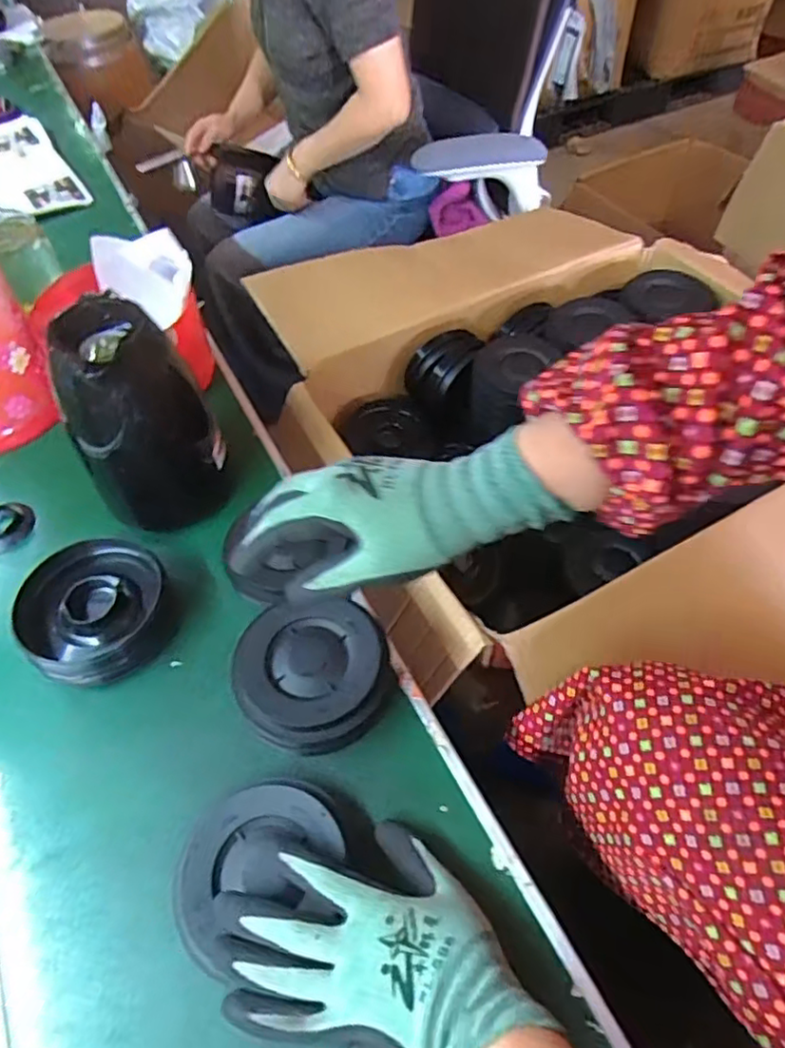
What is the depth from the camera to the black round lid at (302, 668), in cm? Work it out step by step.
Opposite edges: (231, 678), (393, 678)
Real size across the view ≈ 12.8 cm
Size in pixels = 393 − 231 = 162 px
Focal length ≈ 620 px
Distance from the camera = focal length × real size / size in pixels = 620 × 12.8 / 162 = 49.0 cm
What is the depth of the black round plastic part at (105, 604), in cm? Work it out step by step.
Opposite edges: (11, 613), (178, 613)
Real size across the view ≈ 14.5 cm
Size in pixels = 178 − 11 = 167 px
Distance from the camera = focal length × real size / size in pixels = 620 × 14.5 / 167 = 53.8 cm
